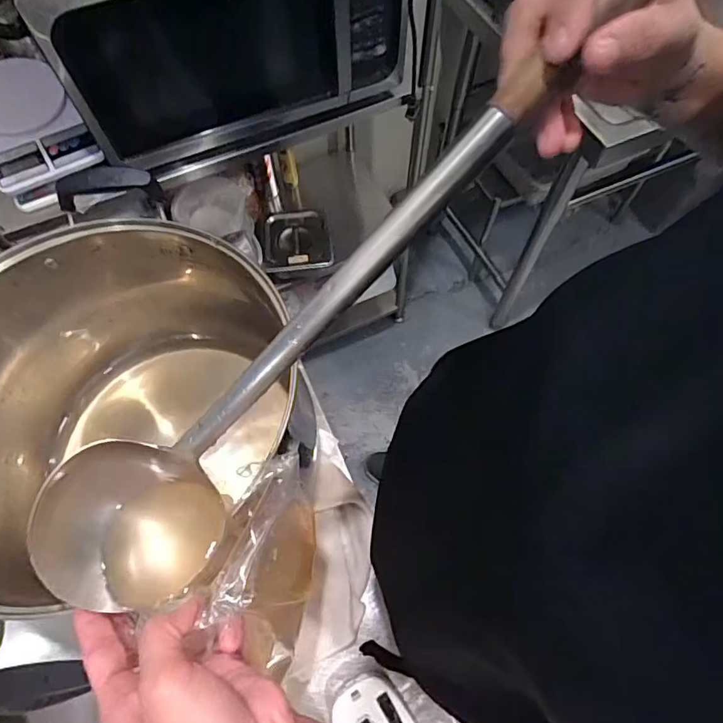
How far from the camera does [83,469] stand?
28.9 cm

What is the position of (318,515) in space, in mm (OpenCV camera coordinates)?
(-49, 173, 574)

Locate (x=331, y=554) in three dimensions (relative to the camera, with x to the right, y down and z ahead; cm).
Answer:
(-3.4, 21.0, 55.8)

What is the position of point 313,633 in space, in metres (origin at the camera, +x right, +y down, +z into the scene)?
(-0.051, 0.280, 0.528)

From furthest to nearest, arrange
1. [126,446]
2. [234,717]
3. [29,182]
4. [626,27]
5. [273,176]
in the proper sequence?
[273,176] → [29,182] → [126,446] → [234,717] → [626,27]

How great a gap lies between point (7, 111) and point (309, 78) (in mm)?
447

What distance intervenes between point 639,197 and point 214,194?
50.46 inches

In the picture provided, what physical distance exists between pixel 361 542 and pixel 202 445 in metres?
0.334

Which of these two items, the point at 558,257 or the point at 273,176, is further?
the point at 558,257

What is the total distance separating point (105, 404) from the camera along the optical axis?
0.613m

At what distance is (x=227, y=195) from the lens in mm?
1023

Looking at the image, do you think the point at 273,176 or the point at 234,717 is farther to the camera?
the point at 273,176

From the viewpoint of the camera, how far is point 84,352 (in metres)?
0.575

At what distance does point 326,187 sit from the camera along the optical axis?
1383 millimetres

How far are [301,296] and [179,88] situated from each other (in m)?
0.599

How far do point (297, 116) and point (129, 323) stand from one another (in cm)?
43.0

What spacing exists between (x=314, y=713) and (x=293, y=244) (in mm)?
876

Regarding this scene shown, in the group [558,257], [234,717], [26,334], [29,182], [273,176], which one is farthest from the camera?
[558,257]

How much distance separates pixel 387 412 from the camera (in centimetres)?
145.6

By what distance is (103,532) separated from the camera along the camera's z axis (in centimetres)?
29.7

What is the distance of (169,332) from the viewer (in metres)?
0.628

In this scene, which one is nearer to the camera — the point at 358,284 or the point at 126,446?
the point at 358,284

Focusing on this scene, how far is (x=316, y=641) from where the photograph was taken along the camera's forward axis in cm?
52.7
